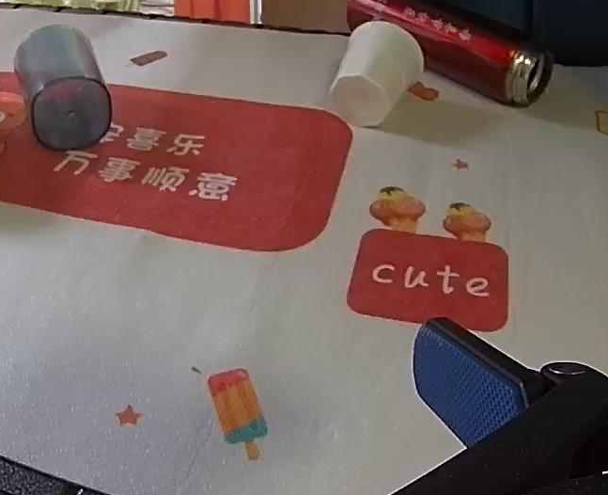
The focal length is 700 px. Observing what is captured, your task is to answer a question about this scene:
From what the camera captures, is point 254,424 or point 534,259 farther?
point 534,259

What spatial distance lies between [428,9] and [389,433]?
0.401 meters

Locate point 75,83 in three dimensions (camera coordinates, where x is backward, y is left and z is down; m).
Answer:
(-0.471, 0.162, -0.116)

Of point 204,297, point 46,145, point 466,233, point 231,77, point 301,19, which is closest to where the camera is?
point 204,297

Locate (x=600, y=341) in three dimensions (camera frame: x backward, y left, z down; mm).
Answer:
(-370, -169, 56)

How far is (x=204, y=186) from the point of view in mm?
476

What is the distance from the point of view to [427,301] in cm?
39.6

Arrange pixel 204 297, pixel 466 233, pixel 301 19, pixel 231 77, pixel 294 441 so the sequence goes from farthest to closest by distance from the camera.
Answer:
pixel 301 19 > pixel 231 77 > pixel 466 233 > pixel 204 297 > pixel 294 441

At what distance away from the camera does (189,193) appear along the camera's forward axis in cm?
47.0

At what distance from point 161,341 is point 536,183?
288mm

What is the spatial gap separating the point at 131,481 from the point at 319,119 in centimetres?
33.5

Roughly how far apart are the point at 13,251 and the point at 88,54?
18.1 cm

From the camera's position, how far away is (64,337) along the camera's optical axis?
36.3 cm

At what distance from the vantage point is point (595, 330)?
1.231ft

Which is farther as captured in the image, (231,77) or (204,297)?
(231,77)

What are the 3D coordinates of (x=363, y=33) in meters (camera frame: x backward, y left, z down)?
(-0.541, -0.050, -0.169)

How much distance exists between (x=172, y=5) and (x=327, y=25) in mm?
223

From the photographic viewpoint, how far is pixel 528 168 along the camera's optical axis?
500mm

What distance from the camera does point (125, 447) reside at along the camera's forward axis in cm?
31.4

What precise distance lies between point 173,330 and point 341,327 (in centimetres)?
9.1

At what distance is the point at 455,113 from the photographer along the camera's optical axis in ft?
1.839

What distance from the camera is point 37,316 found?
37.3cm

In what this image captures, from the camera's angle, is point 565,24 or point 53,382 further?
point 565,24
